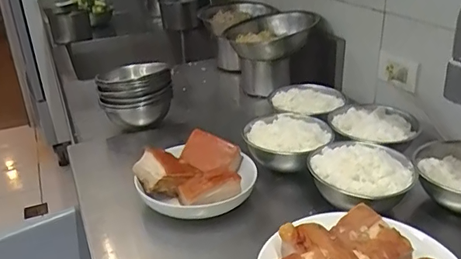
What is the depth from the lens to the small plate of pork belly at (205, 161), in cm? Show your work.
Edge pixels: (145, 204), (240, 149)
Real span parallel to the image plane ≈ 18.9 cm
Span in the image = √((240 - 145)² + (204 - 149)²) = 110 px
Focal length ≈ 470 px
Depth = focal length · real span / span in the image = 470 · 18.9 / 110 = 80.8 cm
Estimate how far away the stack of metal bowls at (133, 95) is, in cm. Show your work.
Edge pixels: (97, 94), (173, 94)
Real span parallel to the image plane ≈ 17.8 cm
Span in the image = 173 - 97 = 76 px
Depth = focal length · real span / span in the image = 470 · 17.8 / 76 = 110.1 cm
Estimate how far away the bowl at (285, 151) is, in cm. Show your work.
Edge pixels: (242, 138), (334, 138)
Real span parallel to the image plane ≈ 17.6 cm
Span in the image = 334 - 242 = 92 px
Depth = focal length · real span / span in the image = 470 · 17.6 / 92 = 89.9 cm
